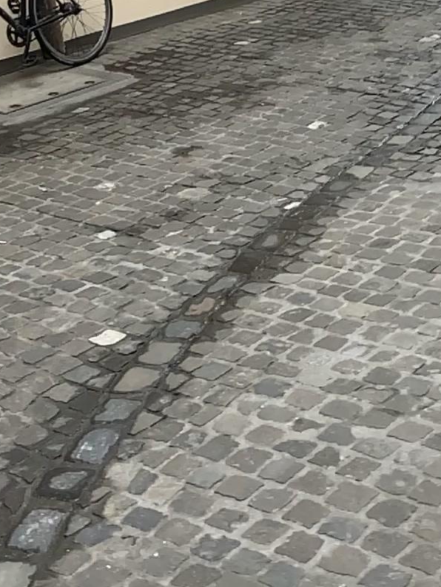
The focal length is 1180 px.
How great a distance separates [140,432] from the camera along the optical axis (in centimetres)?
315

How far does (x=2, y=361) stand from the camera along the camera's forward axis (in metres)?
3.62

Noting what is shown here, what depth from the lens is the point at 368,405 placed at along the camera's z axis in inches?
123

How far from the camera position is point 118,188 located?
16.3 feet

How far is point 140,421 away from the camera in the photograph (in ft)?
10.5

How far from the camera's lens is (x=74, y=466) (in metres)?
3.04

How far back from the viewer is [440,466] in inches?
111

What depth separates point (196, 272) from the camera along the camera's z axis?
412 cm

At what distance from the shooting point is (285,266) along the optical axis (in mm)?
4072
